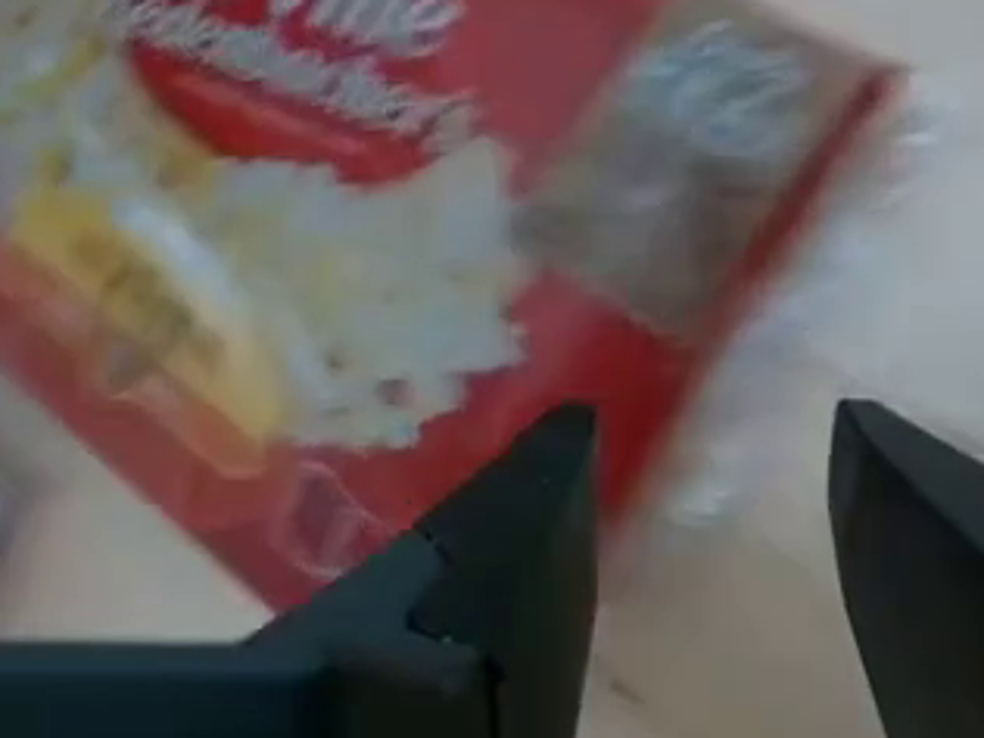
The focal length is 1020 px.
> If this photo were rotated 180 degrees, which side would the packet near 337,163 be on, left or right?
Right.
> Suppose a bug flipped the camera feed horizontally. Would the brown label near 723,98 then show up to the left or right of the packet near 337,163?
Left.
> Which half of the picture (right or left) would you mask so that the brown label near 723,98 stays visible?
Left.
